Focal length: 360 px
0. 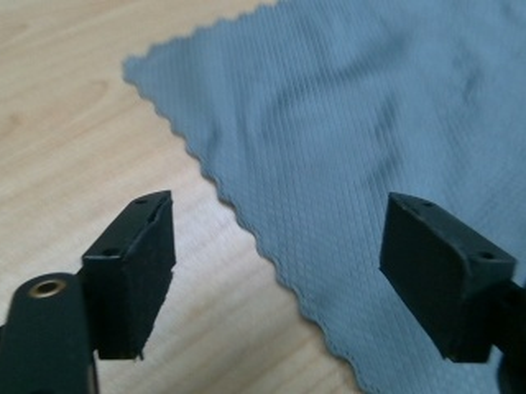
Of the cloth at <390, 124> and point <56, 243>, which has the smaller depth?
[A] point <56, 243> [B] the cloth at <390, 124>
[A] point <56, 243>
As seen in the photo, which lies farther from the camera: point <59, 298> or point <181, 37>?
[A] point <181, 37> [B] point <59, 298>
[A] point <181, 37>
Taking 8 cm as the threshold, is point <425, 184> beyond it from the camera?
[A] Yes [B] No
[A] Yes
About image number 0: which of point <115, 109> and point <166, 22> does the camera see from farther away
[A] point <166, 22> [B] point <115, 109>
[A] point <166, 22>
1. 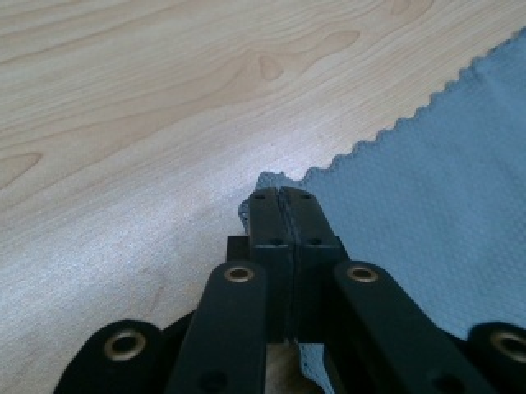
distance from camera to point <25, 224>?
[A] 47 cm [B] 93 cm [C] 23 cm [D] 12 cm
[D] 12 cm
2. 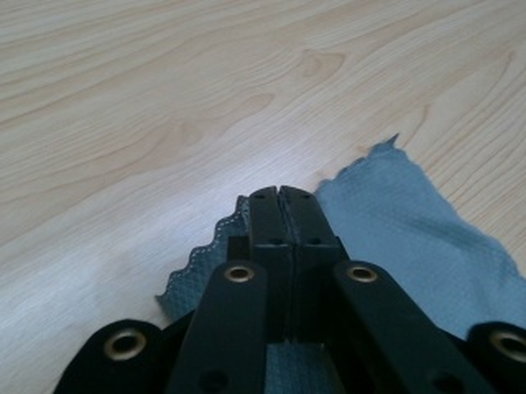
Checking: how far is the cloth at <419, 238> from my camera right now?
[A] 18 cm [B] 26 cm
[A] 18 cm
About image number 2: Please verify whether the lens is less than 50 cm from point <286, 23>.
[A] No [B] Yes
[B] Yes
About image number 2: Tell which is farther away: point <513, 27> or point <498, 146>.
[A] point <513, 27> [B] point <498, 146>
[A] point <513, 27>
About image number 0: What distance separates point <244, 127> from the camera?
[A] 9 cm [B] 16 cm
[B] 16 cm
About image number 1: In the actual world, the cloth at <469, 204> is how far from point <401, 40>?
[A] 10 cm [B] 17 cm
[A] 10 cm
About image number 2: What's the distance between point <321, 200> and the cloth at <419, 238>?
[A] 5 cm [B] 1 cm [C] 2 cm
[A] 5 cm
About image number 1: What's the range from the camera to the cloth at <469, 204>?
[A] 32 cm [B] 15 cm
[B] 15 cm
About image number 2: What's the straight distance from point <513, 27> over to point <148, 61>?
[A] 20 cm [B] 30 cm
[B] 30 cm
